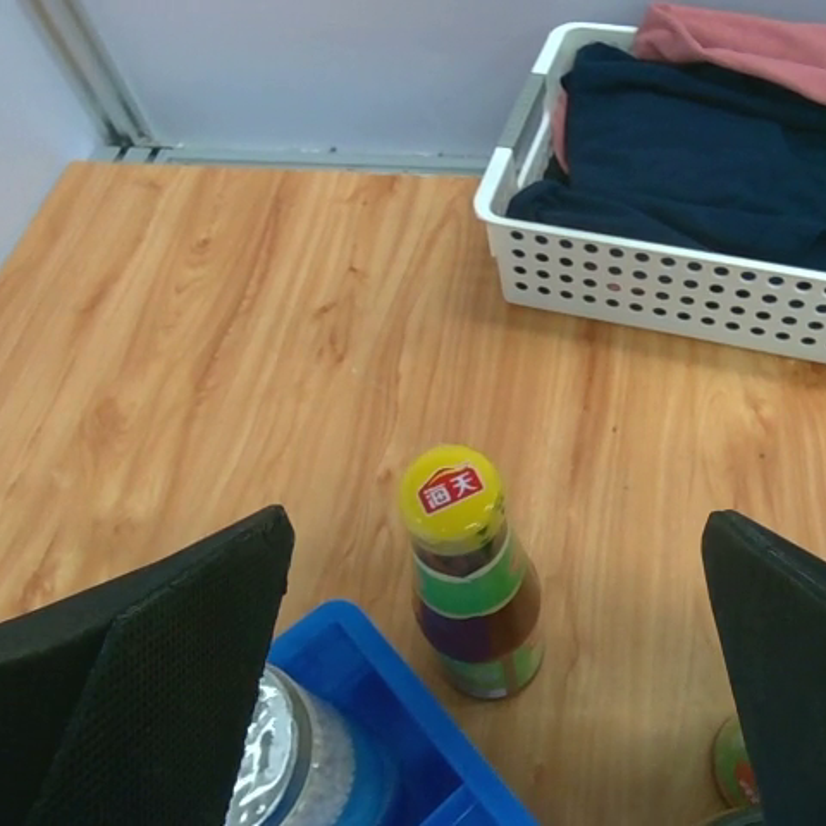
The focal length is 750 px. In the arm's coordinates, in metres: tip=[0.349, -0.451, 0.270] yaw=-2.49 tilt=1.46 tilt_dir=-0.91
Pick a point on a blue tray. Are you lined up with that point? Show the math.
Blue tray: pixel (332, 653)
Going straight down, the gripper lands at: (554, 744)
Gap right in the image ~ -0.092 m
Gap up in the image ~ 0.025 m
Image right, in the arm's axes = (cos(yaw), sin(yaw)) = (cos(-2.49), sin(-2.49)) = (-0.795, -0.606)
Image up, in the arm's axes = (-sin(yaw), cos(yaw)) = (0.606, -0.795)
Move = gap right * image right + gap up * image up = -0.092 * (-0.795, -0.606) + 0.025 * (0.606, -0.795) = (0.088, 0.036) m
New position = tip + move = (0.349, -0.451) + (0.088, 0.036) = (0.437, -0.415) m
Distance to move = sqrt(0.088**2 + 0.036**2) = 0.095 m
Lined up (within 0.02 m)? 0.095 >= 0.02, so no
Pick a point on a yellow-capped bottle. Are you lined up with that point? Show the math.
Yellow-capped bottle: pixel (479, 594)
Going straight down, the gripper lands at: (554, 744)
Gap right in the image ~ -0.018 m
Gap up in the image ~ 0.023 m
Image right, in the arm's axes = (cos(yaw), sin(yaw)) = (cos(-2.49), sin(-2.49)) = (-0.795, -0.606)
Image up, in the arm's axes = (-sin(yaw), cos(yaw)) = (0.606, -0.795)
Move = gap right * image right + gap up * image up = -0.018 * (-0.795, -0.606) + 0.023 * (0.606, -0.795) = (0.028, -0.007) m
New position = tip + move = (0.349, -0.451) + (0.028, -0.007) = (0.377, -0.458) m
Distance to move = sqrt(0.028**2 + (-0.007)**2) = 0.029 m
Lined up (within 0.02 m)? 0.029 >= 0.02, so no
